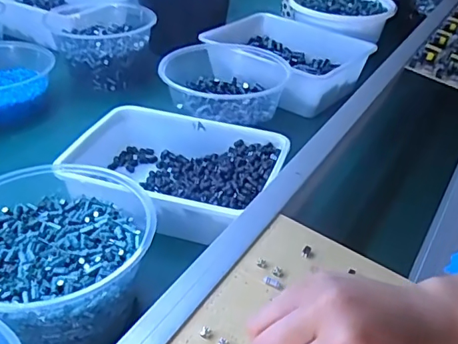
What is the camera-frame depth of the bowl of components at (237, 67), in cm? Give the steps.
Opposite edges: (157, 69), (283, 90)
Real size across the view ≈ 15.6 cm
Size in the image = √((283 - 157)² + (90 - 69)²) = 128 px
Focal length ≈ 500 px
Distance from the camera = focal length × real size / size in the image = 500 × 15.6 / 128 = 60.9 cm
